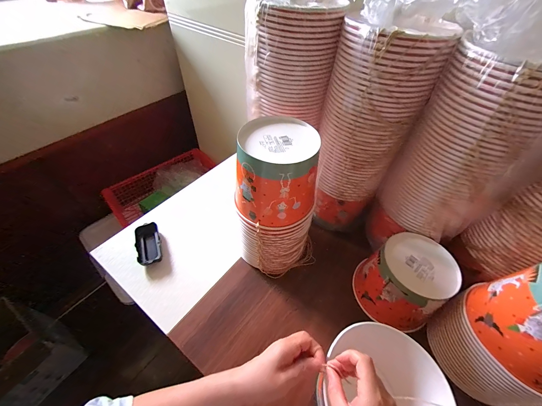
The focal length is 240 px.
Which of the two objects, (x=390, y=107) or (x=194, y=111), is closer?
(x=390, y=107)

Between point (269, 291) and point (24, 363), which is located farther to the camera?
point (24, 363)

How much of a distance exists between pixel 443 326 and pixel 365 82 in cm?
47.1

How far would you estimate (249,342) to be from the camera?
17.83 inches

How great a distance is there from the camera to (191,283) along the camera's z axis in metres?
0.52

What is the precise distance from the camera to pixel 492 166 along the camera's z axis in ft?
1.08

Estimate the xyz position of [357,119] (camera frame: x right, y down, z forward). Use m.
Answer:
(0.144, -0.140, 0.396)

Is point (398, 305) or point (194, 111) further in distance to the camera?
point (194, 111)

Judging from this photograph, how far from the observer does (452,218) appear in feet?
1.33

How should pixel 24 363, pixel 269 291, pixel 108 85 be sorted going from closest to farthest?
pixel 269 291 → pixel 24 363 → pixel 108 85

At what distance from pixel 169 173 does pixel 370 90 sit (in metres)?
1.00

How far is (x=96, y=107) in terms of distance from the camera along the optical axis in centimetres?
94.1

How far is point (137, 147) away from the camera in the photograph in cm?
103.8

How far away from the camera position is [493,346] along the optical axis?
0.35 m

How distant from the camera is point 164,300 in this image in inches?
19.43

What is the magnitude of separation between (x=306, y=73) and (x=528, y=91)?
0.963ft

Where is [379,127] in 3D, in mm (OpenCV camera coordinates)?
(182, -127, 395)

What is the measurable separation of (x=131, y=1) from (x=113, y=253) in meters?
1.13

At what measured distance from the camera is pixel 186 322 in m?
0.47

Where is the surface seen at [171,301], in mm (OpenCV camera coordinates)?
(-208, 205, 493)

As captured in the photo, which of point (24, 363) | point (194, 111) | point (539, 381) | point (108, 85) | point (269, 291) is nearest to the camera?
point (539, 381)

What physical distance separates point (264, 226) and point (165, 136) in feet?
3.07

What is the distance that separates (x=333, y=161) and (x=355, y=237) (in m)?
0.26
